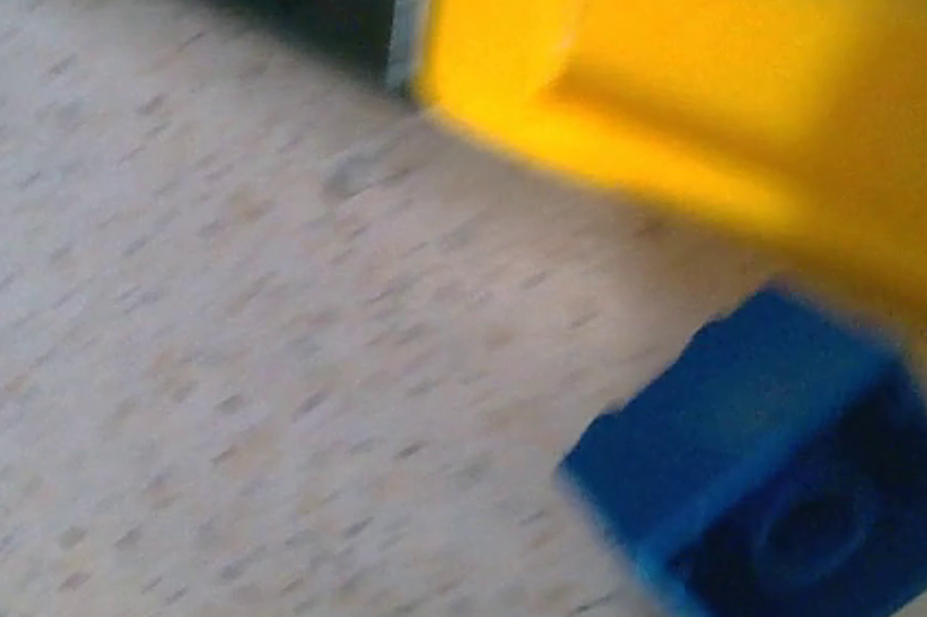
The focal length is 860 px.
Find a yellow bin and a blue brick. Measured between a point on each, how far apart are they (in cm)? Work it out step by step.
Yellow bin: at (720, 46), depth ≈ 7.7 cm
Blue brick: at (779, 485), depth ≈ 9.0 cm
Gap across the image ≈ 4.3 cm
Depth gap = 9.0 - 7.7 = 1.3 cm
Straight-line distance = sqrt(gap across the image^2 + depth gap^2) = sqrt(4.3^2 + 1.3^2) = 4.5 cm
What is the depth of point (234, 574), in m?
0.136
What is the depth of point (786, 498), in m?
0.091
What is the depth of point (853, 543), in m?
0.092
